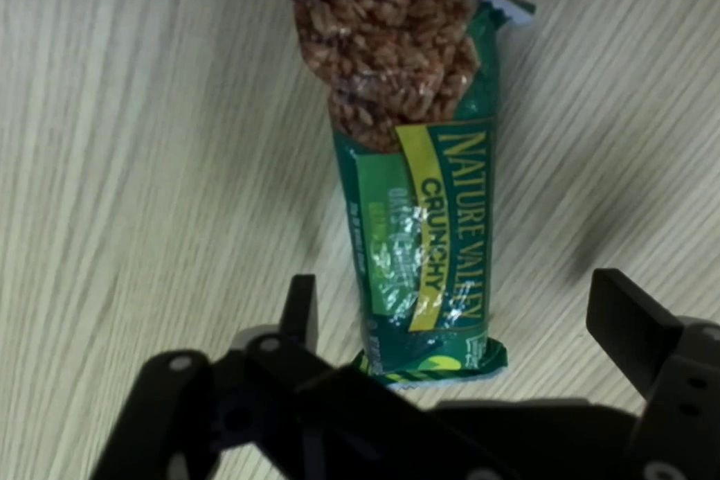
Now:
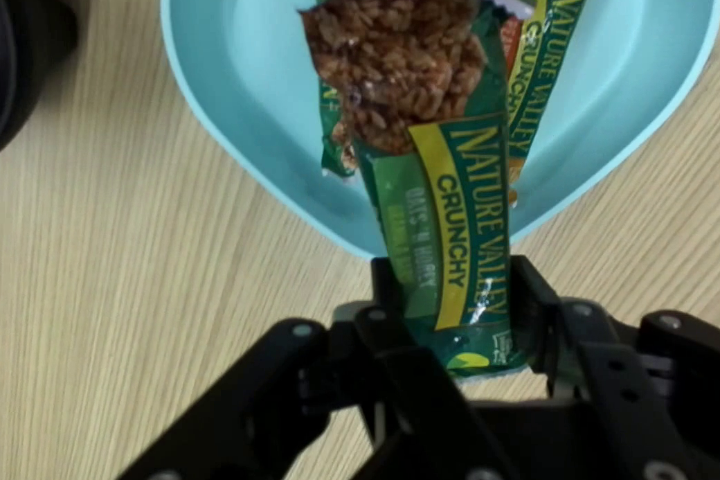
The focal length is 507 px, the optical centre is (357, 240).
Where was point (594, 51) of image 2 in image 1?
out of view
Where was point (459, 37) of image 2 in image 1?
moved
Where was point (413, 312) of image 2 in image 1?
moved
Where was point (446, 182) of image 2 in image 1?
moved
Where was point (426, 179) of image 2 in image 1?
moved
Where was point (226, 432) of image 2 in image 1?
on the gripper
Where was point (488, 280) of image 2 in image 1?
moved
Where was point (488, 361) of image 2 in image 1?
moved
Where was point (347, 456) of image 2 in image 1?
out of view
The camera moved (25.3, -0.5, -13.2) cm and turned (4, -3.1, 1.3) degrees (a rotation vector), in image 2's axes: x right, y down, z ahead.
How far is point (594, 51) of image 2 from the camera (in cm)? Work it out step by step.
In image 1: out of view, so can't triangulate
Estimated depth ≈ 21.4 cm
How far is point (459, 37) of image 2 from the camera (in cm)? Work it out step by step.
In image 1: it moved, so can't triangulate
Estimated depth ≈ 12.5 cm
